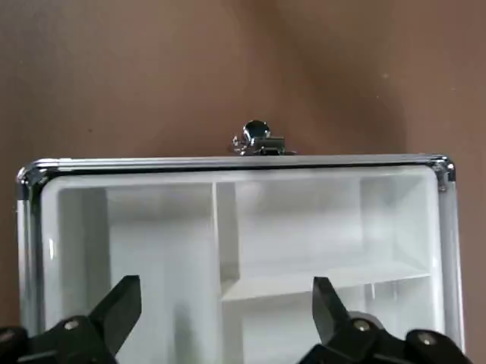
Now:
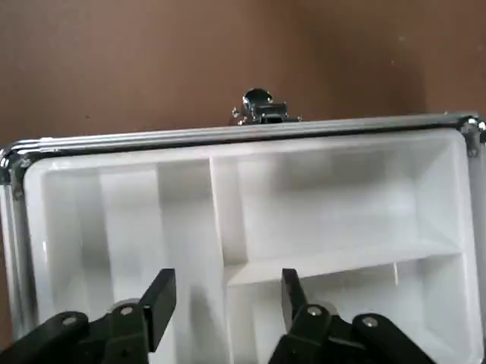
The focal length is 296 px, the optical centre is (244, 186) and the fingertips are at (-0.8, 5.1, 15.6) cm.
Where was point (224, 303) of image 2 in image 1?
[217, 316]
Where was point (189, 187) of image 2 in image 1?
[190, 207]
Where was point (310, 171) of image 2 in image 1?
[300, 198]
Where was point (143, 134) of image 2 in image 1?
[154, 159]
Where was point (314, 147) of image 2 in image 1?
[305, 177]
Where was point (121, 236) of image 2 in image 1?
[122, 246]
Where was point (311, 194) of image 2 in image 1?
[300, 219]
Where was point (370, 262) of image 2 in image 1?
[349, 282]
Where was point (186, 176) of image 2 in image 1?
[188, 197]
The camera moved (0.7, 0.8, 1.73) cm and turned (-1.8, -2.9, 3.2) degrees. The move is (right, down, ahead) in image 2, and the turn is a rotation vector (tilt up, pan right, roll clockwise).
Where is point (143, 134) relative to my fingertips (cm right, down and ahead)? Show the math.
Match in image 1: (154, 159)
Lens distortion: small
Corrected for the turn = (154, 159) rotated by (1.8, 2.9, -3.2) degrees = (168, 155)
Disparity in x = 168 - 143 = 25 px
Pixels from centre = 168 - 244 = -76 px
Depth = (focal length * move right - pixels from centre * move ahead) / disparity = (296 * 0.7 - (-76) * 1.73) / 25 = (207.2 - (-131.48)) / 25 = 338.68 / 25 = 13.5 cm
Right of the camera = (x - centre x) * depth / focal length = (143 - 244) * 13.5 / 296 = -4.6 cm
Down from the camera = (y - centre y) * depth / focal length = (134 - 186) * 13.5 / 296 = -2.4 cm
From the fingertips = (right, down, depth) - fingertips = (-4.6, -2.4, 13.5) - (-0.8, 5.1, 15.6) = (-3.8, -7.5, -2.1) cm
Between the fingers? no
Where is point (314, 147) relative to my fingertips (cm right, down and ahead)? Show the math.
Match in image 1: (305, 177)
Lens distortion: small
Corrected for the turn = (305, 177) rotated by (1.8, 2.9, -3.2) degrees = (320, 164)
Disparity in y = 164 - 147 = 17 px
Pixels from centre = 164 - 186 = -22 px
Depth = (focal length * move down - pixels from centre * move ahead) / disparity = (296 * 0.8 - (-22) * 1.73) / 17 = (236.8 - (-38.06)) / 17 = 274.86 / 17 = 16.2 cm
Right of the camera = (x - centre x) * depth / focal length = (314 - 244) * 16.2 / 296 = 3.8 cm
Down from the camera = (y - centre y) * depth / focal length = (147 - 186) * 16.2 / 296 = -2.1 cm
From the fingertips = (right, down, depth) - fingertips = (3.8, -2.1, 16.2) - (-0.8, 5.1, 15.6) = (4.6, -7.2, 0.6) cm
Between the fingers? no
